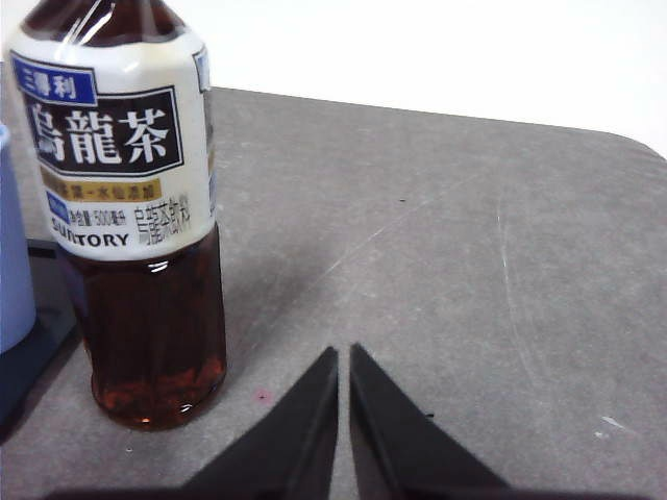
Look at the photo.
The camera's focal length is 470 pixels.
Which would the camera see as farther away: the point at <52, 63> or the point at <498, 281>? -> The point at <498, 281> is farther.
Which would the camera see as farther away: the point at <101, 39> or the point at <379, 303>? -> The point at <379, 303> is farther.
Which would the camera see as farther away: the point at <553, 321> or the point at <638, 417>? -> The point at <553, 321> is farther.
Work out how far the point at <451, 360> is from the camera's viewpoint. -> Around 28.6 cm.
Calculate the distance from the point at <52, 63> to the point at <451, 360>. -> About 24.5 cm.
